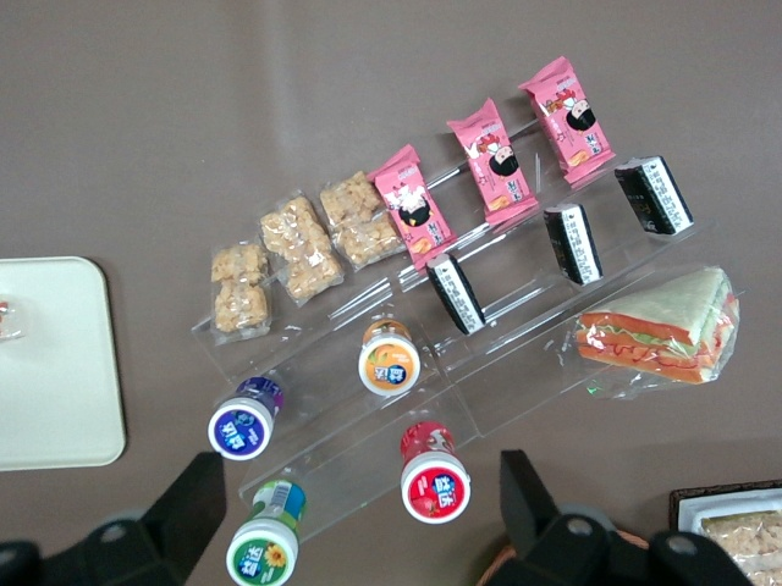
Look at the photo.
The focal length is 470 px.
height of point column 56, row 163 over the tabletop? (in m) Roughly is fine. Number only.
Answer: 0.00
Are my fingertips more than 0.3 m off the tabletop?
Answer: yes
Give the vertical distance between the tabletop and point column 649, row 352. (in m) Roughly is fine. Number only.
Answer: 0.22
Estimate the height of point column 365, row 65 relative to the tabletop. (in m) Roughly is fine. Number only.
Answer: 0.00
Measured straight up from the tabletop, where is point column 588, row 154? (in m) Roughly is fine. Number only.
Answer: 0.06
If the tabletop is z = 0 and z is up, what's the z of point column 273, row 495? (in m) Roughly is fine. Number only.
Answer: 0.18
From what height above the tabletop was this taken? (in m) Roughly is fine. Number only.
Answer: 0.57
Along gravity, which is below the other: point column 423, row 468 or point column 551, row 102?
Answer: point column 551, row 102
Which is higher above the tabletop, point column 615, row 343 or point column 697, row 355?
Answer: point column 697, row 355
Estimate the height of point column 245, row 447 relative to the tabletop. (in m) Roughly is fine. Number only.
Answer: 0.17
